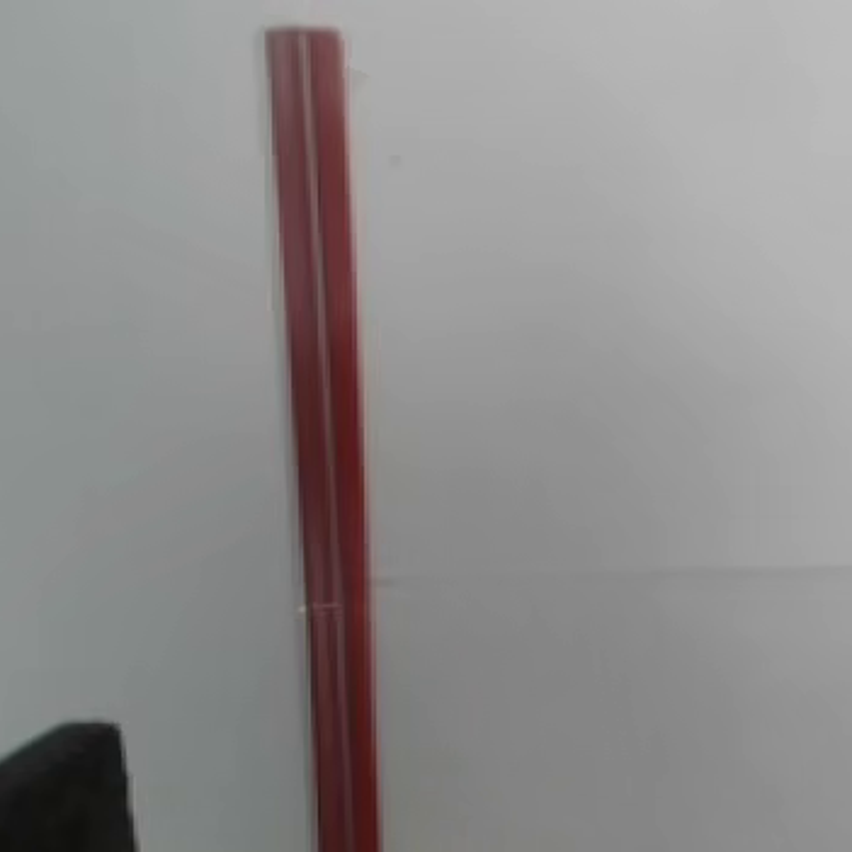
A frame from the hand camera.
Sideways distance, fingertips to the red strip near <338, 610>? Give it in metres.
Left: 0.042 metres
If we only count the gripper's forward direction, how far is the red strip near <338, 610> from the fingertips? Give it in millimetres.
Approximately 87 millimetres
